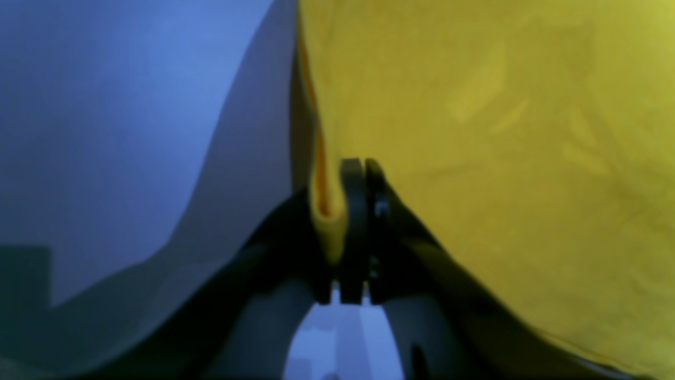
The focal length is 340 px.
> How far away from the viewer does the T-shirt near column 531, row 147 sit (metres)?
0.167 metres
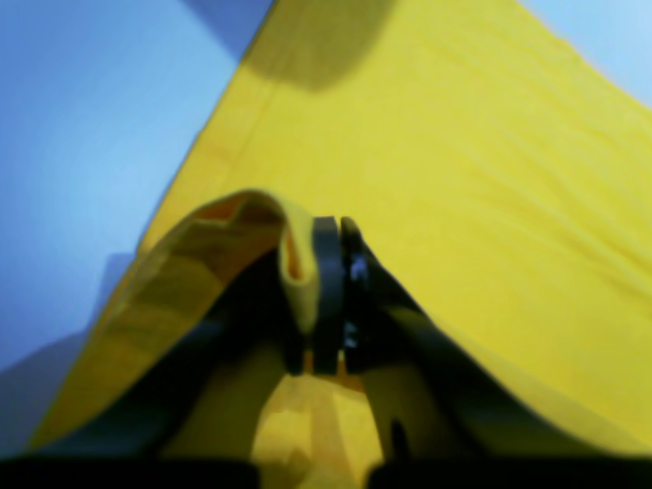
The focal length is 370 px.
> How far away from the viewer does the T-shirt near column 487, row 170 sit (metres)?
0.241 metres
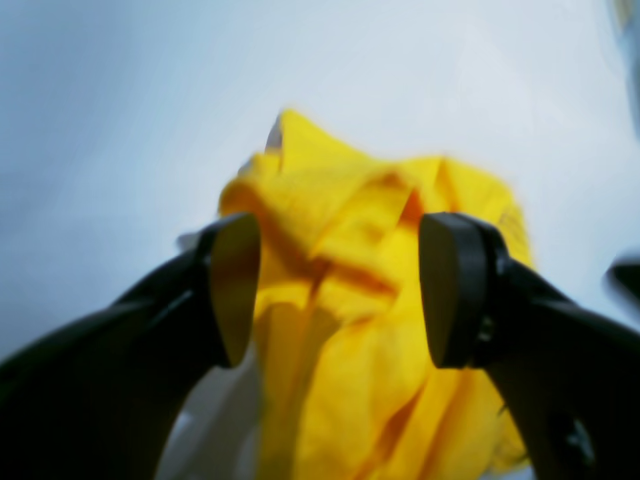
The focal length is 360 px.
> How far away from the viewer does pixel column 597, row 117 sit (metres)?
0.421 metres
